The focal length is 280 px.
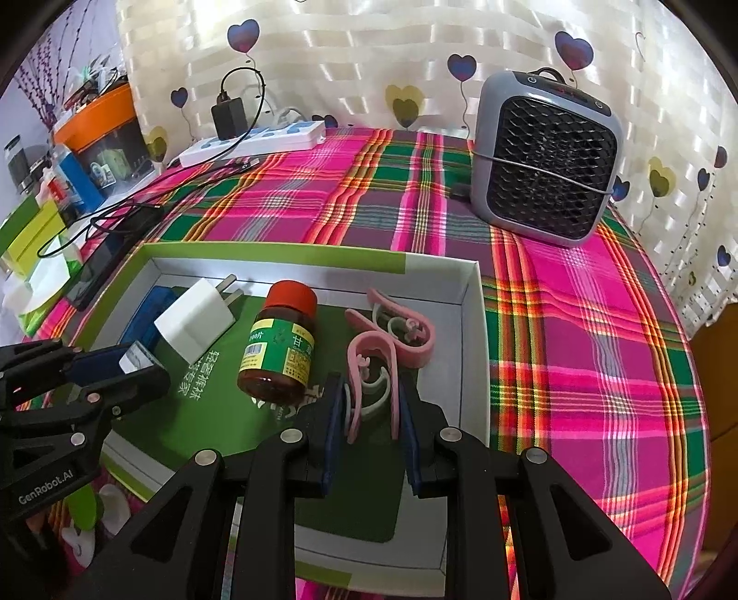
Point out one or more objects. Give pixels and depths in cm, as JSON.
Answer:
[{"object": "pink clothes peg", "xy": [369, 379], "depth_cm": 13.2}, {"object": "shallow green-and-white box", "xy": [475, 296], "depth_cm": 13.0}, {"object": "grey fan heater", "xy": [547, 157], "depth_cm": 14.6}]

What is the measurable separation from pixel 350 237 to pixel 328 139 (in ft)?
0.848

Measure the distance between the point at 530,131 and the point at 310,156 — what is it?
0.268 meters

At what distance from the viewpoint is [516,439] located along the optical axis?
11.2cm

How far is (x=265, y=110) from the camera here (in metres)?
0.392

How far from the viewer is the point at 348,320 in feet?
0.513

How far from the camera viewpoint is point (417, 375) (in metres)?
0.136

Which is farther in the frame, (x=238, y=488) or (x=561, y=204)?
(x=561, y=204)

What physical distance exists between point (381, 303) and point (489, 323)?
0.065m

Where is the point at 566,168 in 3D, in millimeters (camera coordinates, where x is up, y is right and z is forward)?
(99, 139, 144)

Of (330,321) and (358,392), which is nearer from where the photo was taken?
(358,392)

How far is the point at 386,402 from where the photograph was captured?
0.123 meters

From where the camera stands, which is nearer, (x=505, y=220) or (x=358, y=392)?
(x=358, y=392)

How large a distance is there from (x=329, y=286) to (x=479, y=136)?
0.499 feet

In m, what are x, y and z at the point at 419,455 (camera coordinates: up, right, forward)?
(-0.042, 0.015, 0.073)

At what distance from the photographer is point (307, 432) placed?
3.22 inches

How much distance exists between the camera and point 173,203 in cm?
28.1

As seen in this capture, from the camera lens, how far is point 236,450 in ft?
0.372
